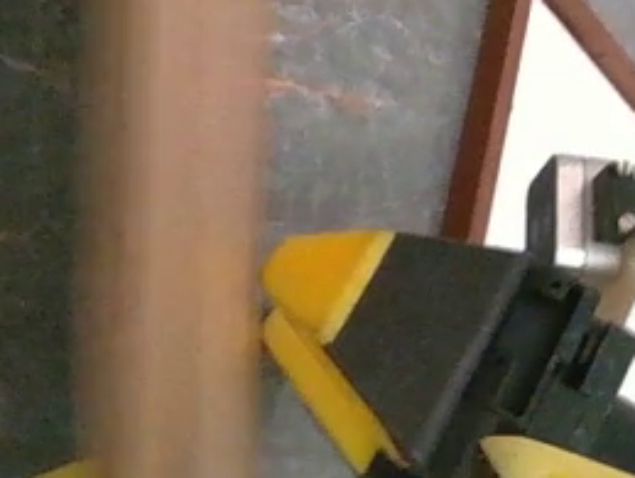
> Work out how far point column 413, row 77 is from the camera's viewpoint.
Estimated at 42.4 cm.
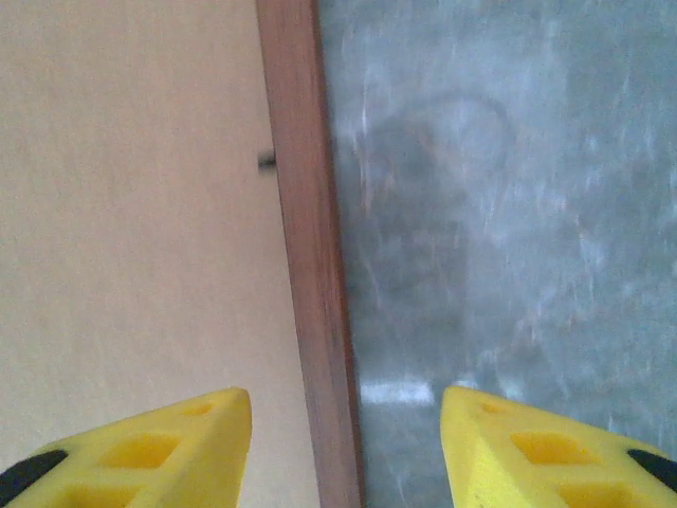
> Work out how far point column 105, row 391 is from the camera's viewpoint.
Estimated at 16.4 cm.
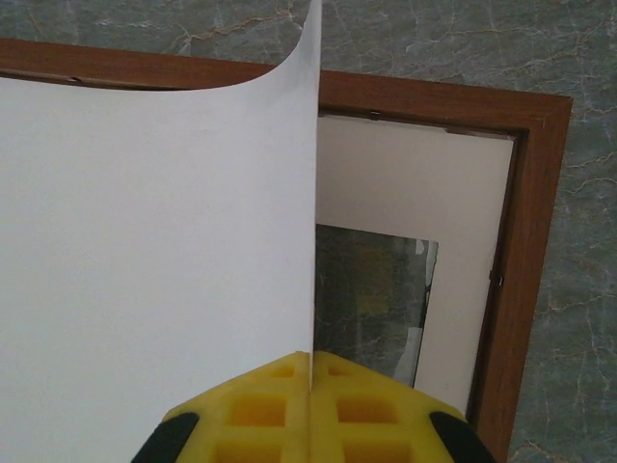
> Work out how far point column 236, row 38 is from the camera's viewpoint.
Estimated at 18.5 cm.
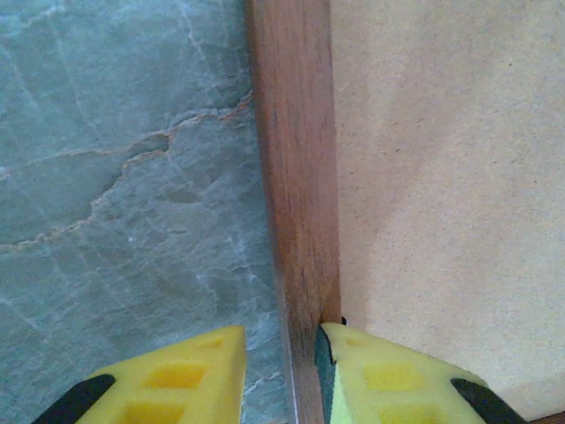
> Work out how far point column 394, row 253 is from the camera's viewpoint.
Estimated at 10.5 cm.
